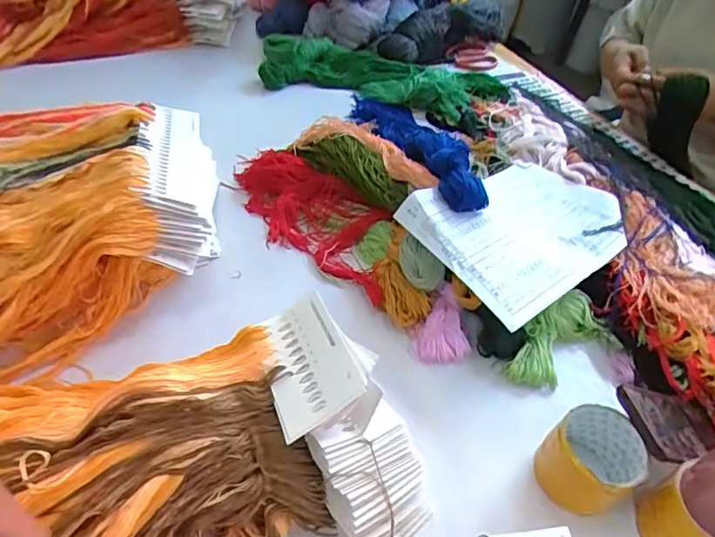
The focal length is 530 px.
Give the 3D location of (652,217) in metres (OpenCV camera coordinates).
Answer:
(0.405, -0.070, 0.724)

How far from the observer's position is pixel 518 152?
0.864 meters

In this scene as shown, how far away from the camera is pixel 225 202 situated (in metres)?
0.800

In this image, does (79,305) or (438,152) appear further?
(438,152)

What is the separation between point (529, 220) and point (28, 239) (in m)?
0.584

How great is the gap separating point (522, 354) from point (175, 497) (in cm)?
39.7

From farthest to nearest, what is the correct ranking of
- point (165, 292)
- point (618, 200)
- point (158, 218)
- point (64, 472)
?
point (618, 200) > point (165, 292) > point (158, 218) > point (64, 472)

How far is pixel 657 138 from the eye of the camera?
3.112ft

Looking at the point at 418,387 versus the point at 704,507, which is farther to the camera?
the point at 418,387

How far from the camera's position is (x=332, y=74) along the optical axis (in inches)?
42.24

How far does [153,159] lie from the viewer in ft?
2.418

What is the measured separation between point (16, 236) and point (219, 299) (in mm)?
224

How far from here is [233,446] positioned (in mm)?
430

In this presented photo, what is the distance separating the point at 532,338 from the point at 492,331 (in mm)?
48

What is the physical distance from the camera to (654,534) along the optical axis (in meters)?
0.497

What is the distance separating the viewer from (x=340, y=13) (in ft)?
3.360

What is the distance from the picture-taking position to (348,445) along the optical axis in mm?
438

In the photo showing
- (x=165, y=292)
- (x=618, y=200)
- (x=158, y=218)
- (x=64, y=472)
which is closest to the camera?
(x=64, y=472)

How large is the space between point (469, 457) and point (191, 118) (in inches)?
23.53

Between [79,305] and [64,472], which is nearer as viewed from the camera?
[64,472]

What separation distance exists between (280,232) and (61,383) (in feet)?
1.097

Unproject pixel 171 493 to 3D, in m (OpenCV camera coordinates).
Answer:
(-0.150, 0.182, 0.427)

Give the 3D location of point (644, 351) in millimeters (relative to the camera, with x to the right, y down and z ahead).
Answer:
(340, 98, 625)
